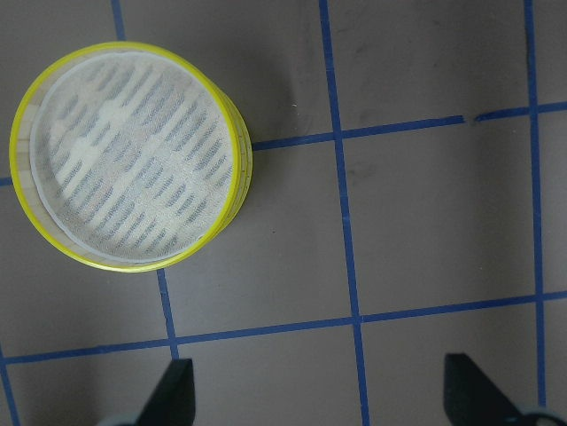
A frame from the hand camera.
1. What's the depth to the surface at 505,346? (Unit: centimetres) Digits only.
54.0
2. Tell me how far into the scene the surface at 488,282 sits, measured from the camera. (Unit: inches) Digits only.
20.7
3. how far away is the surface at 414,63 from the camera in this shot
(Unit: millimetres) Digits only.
484
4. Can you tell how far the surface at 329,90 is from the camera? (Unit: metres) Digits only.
0.490
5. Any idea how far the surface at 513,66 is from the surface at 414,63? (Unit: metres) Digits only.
0.118
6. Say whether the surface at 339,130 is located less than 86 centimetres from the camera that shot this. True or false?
true
